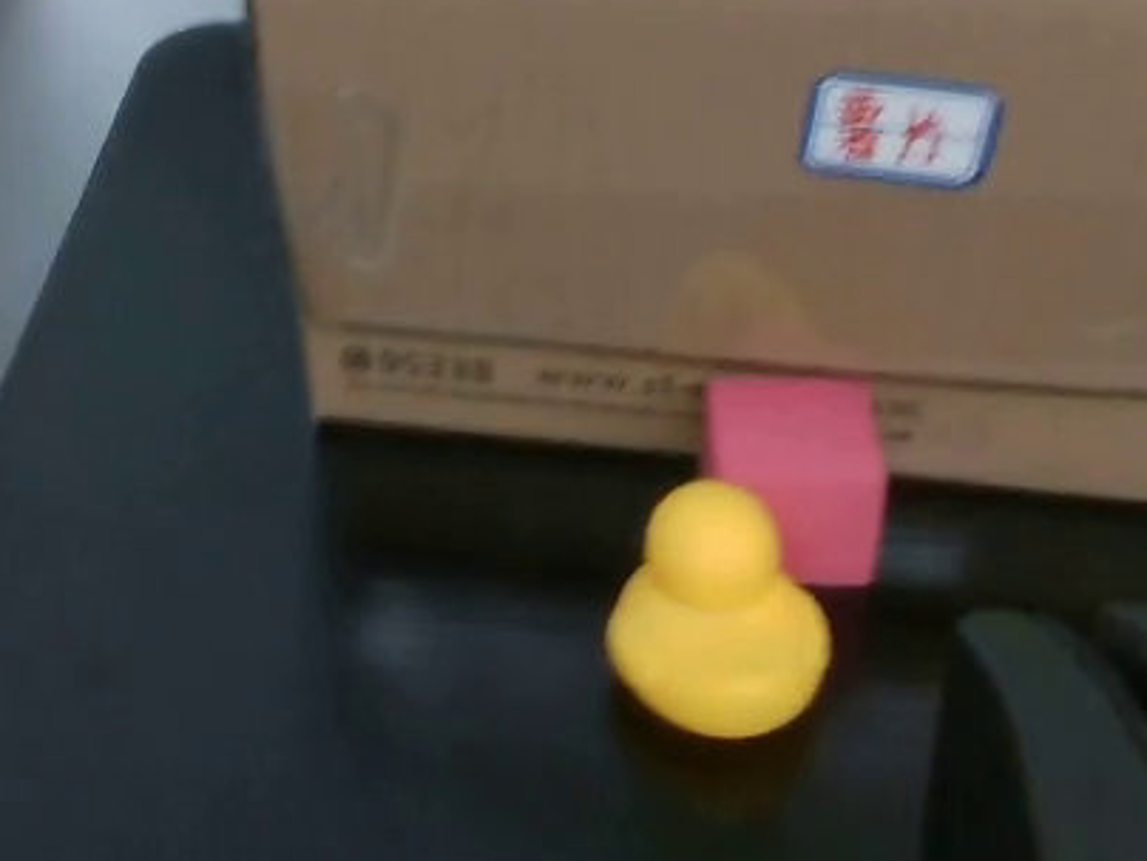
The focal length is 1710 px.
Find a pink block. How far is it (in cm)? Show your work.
Position in the image: (793, 441)
Opposite edges: (731, 481), (884, 481)
Size in the image = 884 - 731 = 153 px
True size ≈ 3.4 cm
Distance from the camera = focal length * true size / size in the image = 1710 * 3.4 / 153 = 38.0 cm
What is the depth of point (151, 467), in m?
0.449
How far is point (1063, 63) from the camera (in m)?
0.347
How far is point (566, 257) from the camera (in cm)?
40.3
